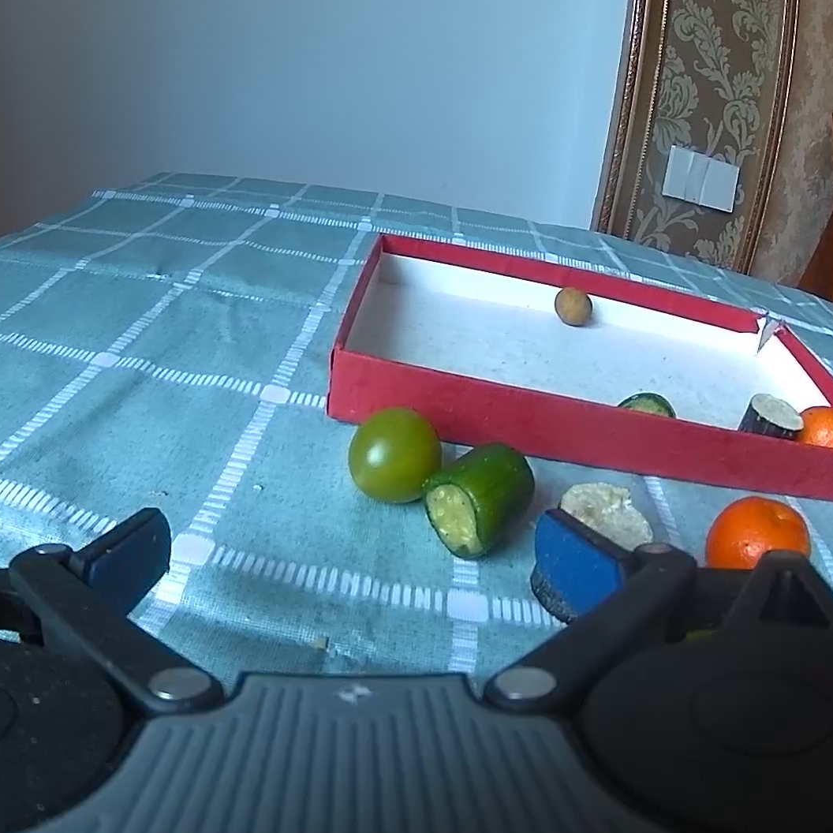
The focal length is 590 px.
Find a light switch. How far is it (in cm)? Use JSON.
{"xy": [701, 180], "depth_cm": 85.1}
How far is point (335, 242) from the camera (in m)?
0.49
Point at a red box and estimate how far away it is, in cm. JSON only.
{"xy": [653, 326], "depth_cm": 38.7}
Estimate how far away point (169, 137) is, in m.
0.81
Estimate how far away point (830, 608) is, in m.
0.07
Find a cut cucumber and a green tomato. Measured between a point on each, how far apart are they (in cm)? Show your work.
Cut cucumber: at (473, 500), depth ~ 17.5 cm
Green tomato: at (394, 450), depth ~ 19.7 cm
Difference across the image ~ 2.6 cm
Depth difference = 19.7 - 17.5 = 2.2 cm
Distance = sqrt(difference across the image**2 + depth difference**2) = sqrt(2.6**2 + 2.2**2) = 3.4 cm
